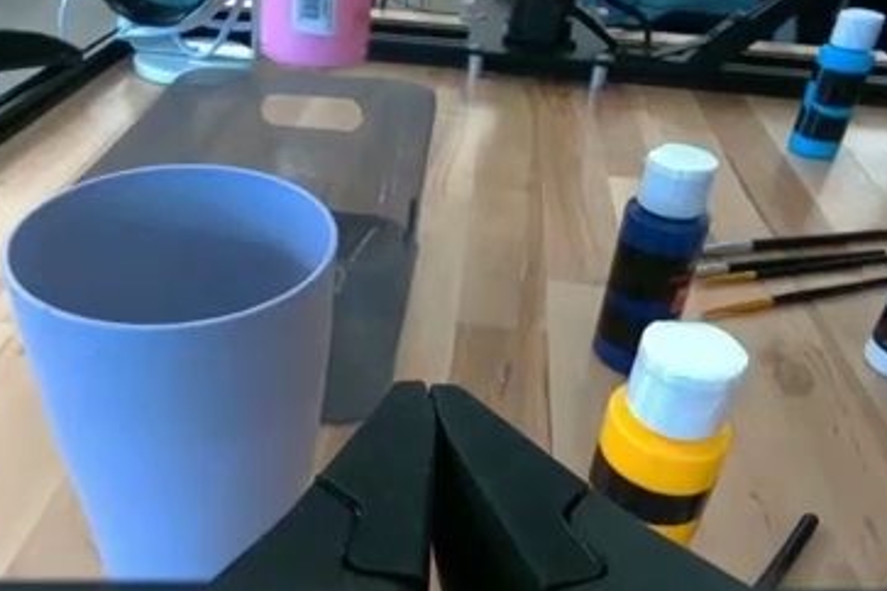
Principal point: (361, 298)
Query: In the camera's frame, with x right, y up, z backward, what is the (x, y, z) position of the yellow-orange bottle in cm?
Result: [8.1, -3.6, -20.7]
